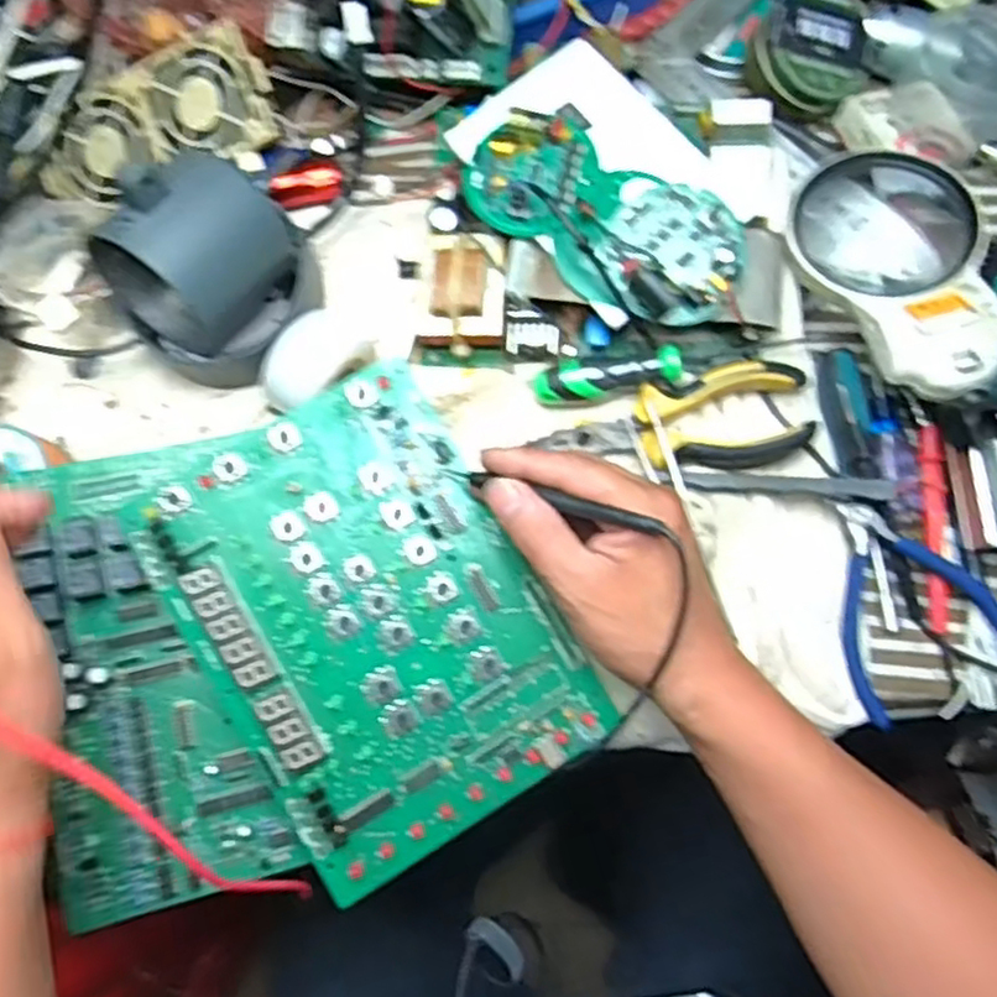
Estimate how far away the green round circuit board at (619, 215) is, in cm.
43.9
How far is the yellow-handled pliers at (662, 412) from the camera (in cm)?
43.8
